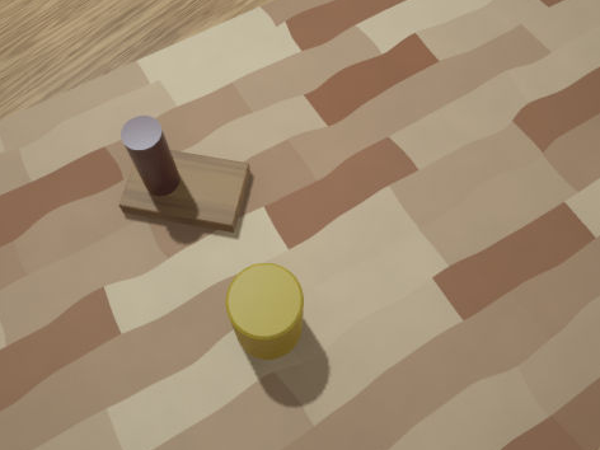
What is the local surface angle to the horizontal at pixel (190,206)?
Approx. 0 deg.
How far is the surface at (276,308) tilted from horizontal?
Approx. 0 deg.
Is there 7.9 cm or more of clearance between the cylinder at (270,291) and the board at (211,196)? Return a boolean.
False
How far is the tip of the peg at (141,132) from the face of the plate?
Approx. 4.9 cm.
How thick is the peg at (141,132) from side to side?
Approx. 1.9 cm.
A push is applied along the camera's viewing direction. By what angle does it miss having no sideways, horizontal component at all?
Approx. 23 deg.
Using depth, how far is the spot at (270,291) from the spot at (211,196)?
Approx. 8.0 cm.
